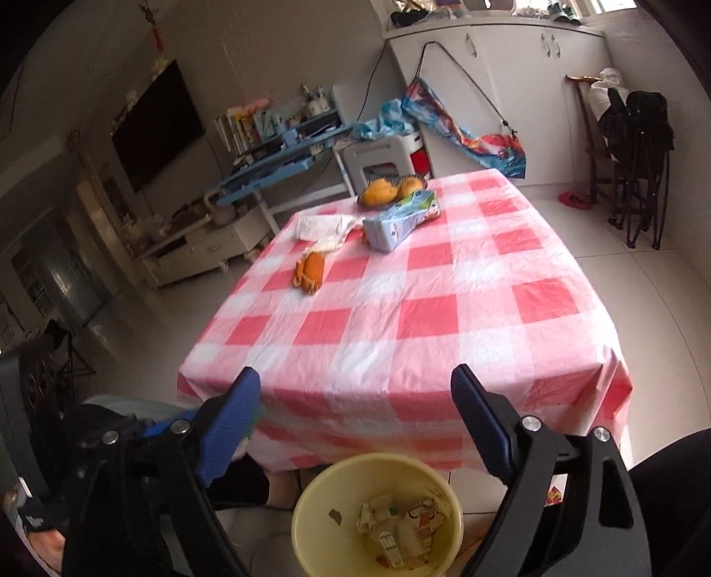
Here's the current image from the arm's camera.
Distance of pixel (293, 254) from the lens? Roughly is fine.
about 47 centimeters

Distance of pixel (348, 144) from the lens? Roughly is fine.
about 121 centimeters

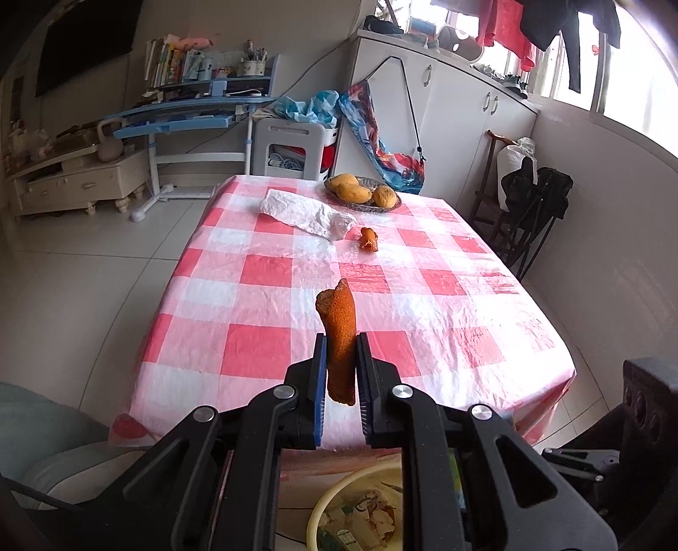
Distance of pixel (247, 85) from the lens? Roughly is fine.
about 102 centimeters

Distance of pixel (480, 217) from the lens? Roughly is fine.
about 145 centimeters

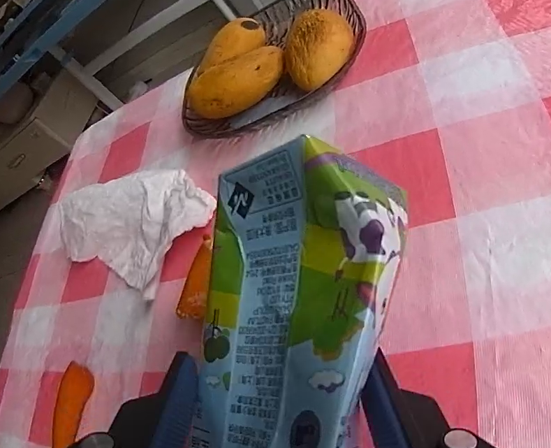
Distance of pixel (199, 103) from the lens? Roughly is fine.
about 28 centimeters

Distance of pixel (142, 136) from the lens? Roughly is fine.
about 36 centimeters

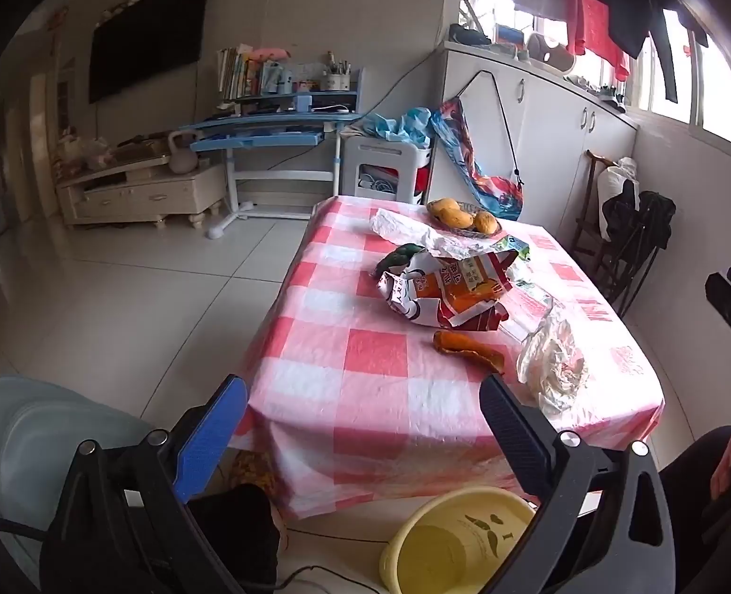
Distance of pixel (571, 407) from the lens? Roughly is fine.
about 21 centimeters

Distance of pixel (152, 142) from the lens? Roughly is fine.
about 111 centimeters

